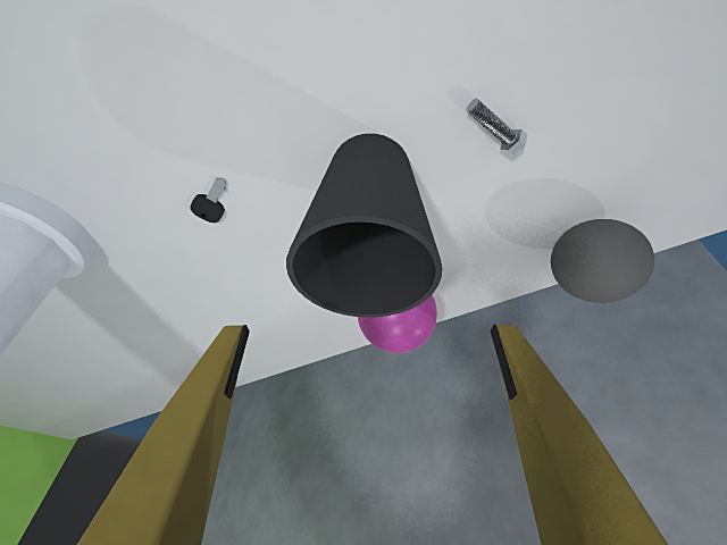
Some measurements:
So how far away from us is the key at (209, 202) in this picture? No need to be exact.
From the lens, the key at (209, 202) is about 9 in away.

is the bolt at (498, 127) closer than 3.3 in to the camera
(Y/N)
N

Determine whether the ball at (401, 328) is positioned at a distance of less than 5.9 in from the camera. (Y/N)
N

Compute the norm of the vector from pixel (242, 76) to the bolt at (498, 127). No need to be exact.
From pixel (242, 76) to the bolt at (498, 127) it is 5 in.

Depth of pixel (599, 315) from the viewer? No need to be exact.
Pixel (599, 315) sits 21 in from the camera.

